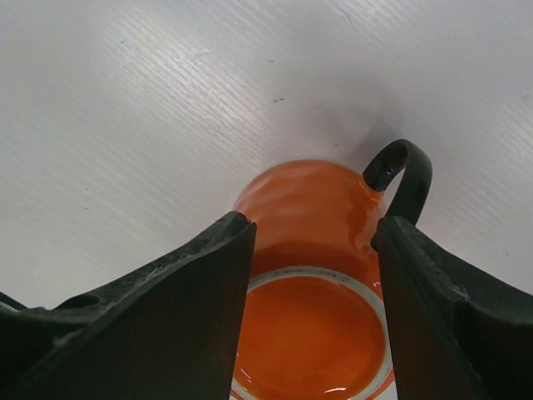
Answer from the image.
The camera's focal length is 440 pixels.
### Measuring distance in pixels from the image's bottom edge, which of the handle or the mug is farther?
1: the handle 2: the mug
1

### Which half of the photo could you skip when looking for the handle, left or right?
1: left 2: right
1

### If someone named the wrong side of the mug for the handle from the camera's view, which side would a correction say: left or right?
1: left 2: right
2

